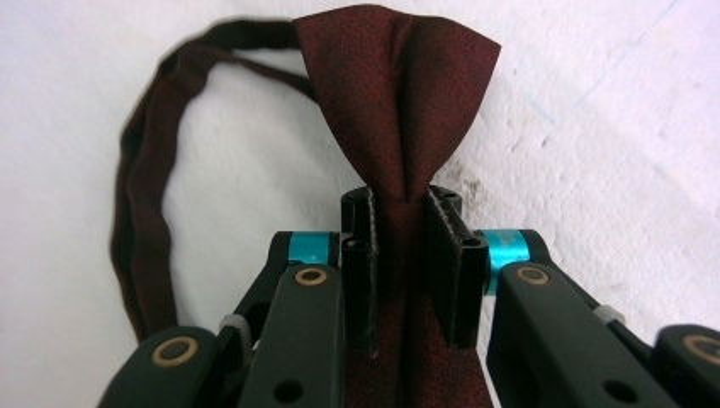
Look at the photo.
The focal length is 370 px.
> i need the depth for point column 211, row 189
4.9 inches
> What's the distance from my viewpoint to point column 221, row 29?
4.9 inches
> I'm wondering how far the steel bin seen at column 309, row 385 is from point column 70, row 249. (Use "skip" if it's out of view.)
skip
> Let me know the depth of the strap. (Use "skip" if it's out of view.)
4.8 inches
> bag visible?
Nope
